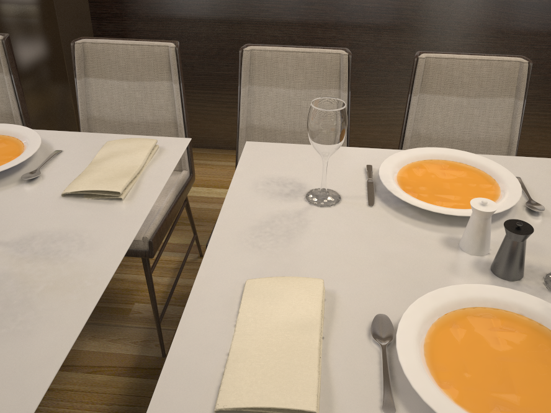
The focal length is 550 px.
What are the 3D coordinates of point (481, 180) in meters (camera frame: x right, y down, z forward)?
(0.48, -0.06, 1.28)

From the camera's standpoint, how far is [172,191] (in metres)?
1.82

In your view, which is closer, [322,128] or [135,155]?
[322,128]

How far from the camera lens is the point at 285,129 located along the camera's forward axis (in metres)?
1.85

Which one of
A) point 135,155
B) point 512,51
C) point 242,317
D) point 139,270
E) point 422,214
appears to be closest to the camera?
point 242,317

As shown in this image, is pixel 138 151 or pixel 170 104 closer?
pixel 138 151

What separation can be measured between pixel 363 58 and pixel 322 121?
180cm

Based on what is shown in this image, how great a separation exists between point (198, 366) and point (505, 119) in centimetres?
137

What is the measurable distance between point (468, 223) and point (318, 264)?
306mm

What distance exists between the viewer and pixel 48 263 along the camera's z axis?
3.43 feet

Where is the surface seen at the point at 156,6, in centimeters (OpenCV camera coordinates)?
(-60, -102, 275)

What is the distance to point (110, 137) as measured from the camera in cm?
151

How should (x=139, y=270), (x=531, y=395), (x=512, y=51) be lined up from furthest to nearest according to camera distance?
(x=512, y=51) → (x=139, y=270) → (x=531, y=395)

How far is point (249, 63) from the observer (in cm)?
178

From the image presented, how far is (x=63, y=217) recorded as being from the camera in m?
1.18

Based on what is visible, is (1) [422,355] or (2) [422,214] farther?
(2) [422,214]

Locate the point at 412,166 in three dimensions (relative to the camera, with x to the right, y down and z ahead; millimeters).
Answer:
(336, -98, 1341)

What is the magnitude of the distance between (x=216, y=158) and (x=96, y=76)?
4.08 feet

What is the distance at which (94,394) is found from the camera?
68.0 inches

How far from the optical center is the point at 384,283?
39.5 inches

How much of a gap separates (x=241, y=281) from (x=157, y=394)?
0.26m

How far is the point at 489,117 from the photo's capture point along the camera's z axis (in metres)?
1.77

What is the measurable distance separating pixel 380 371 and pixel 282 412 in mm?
170
